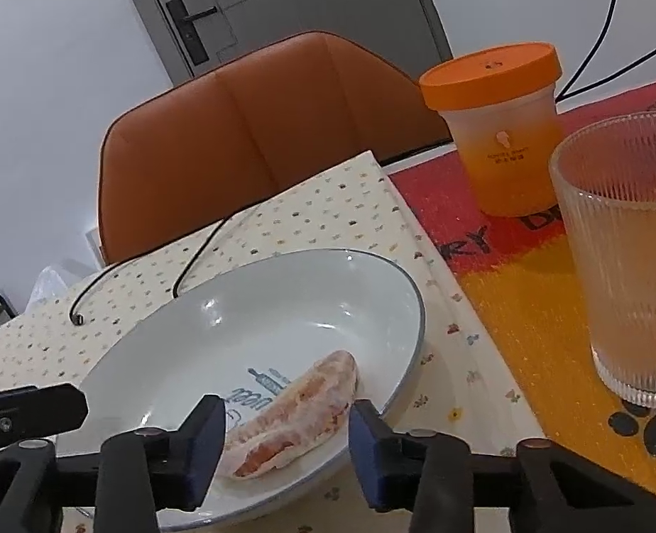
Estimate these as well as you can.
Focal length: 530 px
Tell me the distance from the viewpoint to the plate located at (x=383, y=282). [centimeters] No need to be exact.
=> I'd say 27 cm.
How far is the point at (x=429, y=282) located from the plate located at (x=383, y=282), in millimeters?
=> The distance is about 44 mm.
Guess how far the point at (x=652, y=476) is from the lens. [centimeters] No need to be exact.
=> I'd estimate 16 cm.
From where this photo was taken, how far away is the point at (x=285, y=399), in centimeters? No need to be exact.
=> Maybe 23 cm.
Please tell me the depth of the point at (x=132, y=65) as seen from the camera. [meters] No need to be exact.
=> The camera is 1.51 m from the point at (x=132, y=65).
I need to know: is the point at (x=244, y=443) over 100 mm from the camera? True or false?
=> True.
